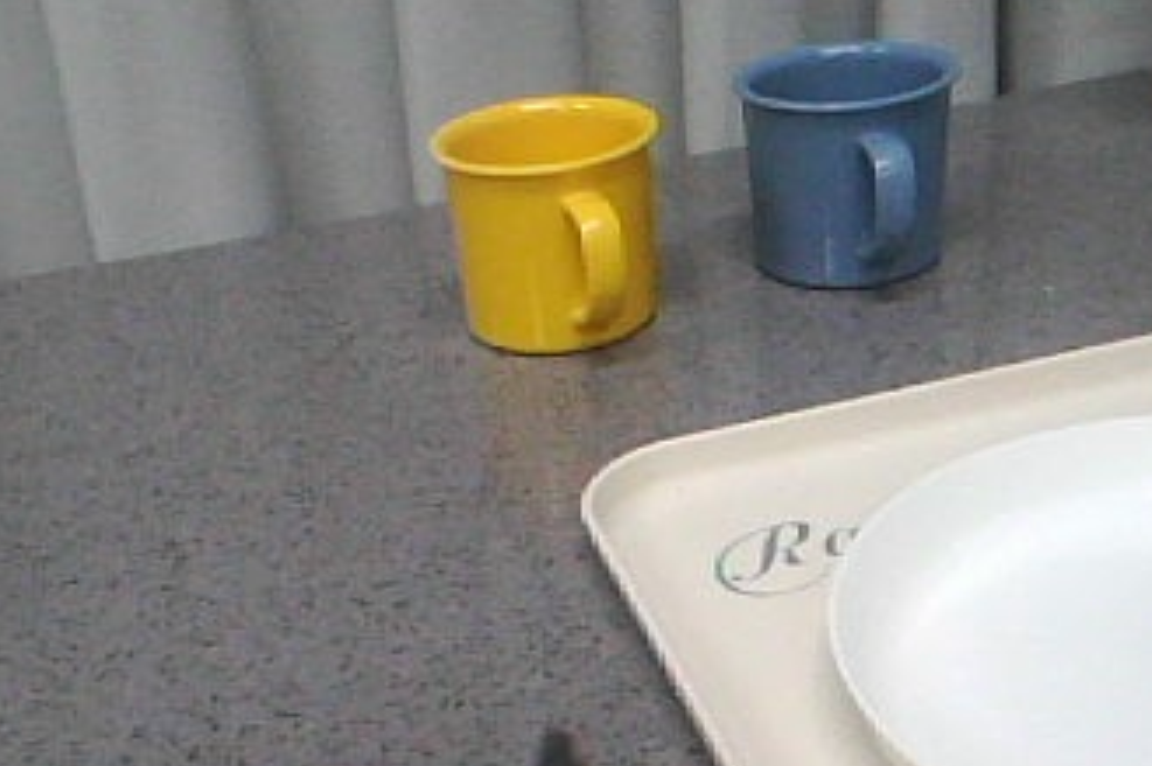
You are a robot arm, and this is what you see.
the yellow mug width estimate (m):
0.068
